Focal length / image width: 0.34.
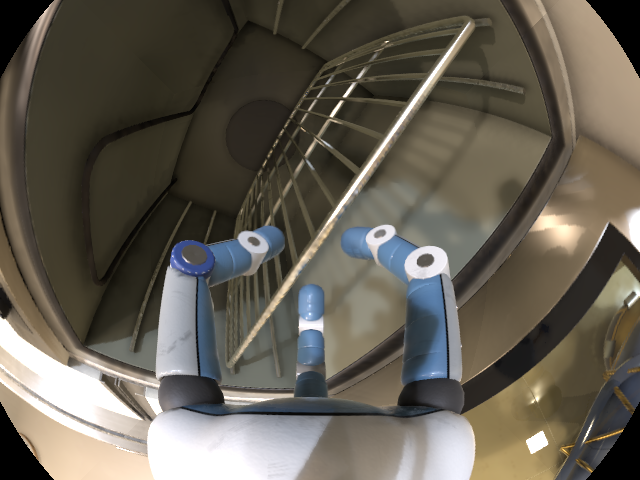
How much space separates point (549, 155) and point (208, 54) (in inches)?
19.08

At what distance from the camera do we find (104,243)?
0.176m

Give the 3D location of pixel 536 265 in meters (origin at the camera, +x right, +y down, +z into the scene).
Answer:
(0.228, 0.027, 0.144)

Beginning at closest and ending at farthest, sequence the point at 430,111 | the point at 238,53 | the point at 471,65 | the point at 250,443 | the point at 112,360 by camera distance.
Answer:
the point at 250,443 → the point at 471,65 → the point at 112,360 → the point at 430,111 → the point at 238,53

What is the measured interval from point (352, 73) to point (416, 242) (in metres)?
0.381

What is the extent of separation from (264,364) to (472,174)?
1.217 feet

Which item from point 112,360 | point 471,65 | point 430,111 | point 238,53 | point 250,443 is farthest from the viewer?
point 238,53

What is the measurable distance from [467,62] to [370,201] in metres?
0.241

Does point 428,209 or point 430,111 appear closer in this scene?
point 428,209

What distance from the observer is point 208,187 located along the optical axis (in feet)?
1.541

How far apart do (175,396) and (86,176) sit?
17.8cm

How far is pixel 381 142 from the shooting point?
107 mm

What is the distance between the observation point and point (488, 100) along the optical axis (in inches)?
5.98

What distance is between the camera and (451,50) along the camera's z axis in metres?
0.074

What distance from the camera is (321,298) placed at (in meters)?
0.141

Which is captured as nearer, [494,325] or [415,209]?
[494,325]

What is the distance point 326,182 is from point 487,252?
1.226ft

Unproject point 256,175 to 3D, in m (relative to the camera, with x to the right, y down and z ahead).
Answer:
(-0.152, -0.154, 0.487)

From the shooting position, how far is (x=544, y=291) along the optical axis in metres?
0.128

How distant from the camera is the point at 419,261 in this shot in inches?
3.00

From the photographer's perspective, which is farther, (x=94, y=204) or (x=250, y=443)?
(x=94, y=204)

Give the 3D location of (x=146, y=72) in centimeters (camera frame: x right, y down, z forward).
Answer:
(-17.2, -16.6, 11.7)

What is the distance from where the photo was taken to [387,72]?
0.265 metres
